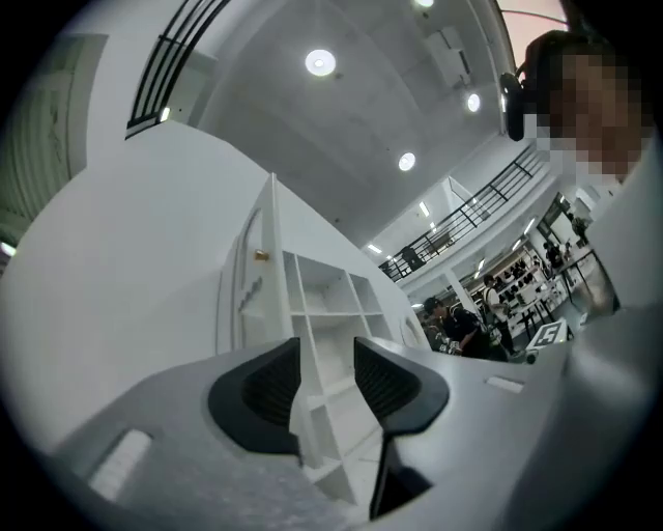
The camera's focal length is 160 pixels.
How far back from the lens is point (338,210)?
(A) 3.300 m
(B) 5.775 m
(B)
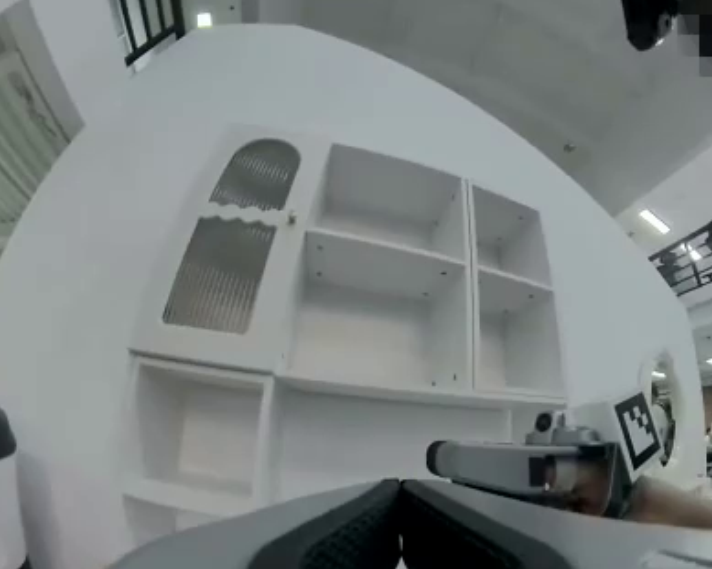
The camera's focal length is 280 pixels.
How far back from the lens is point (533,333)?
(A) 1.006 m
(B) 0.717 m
(B)
